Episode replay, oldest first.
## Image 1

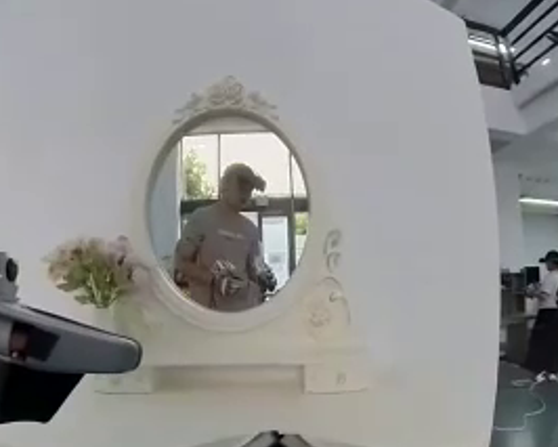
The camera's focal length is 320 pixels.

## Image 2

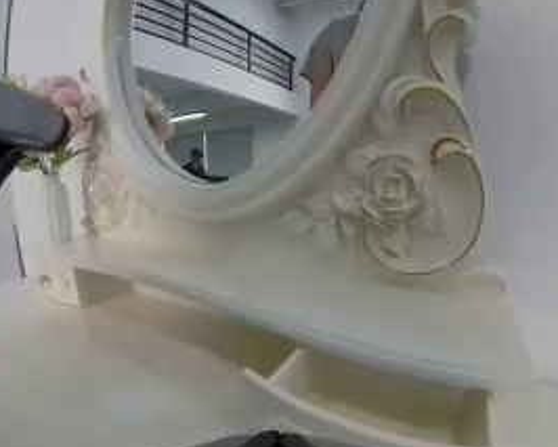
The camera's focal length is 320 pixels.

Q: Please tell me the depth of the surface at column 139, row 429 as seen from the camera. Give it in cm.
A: 21.5 cm
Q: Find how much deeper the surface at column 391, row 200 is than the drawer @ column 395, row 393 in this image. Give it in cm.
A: 8.3 cm
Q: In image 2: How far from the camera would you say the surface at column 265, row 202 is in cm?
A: 36.4 cm
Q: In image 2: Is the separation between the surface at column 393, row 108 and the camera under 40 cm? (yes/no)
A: Yes
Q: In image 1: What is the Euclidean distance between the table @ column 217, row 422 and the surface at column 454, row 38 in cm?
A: 150.5 cm
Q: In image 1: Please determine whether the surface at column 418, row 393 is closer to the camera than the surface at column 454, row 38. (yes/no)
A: Yes
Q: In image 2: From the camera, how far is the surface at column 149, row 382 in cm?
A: 27.8 cm
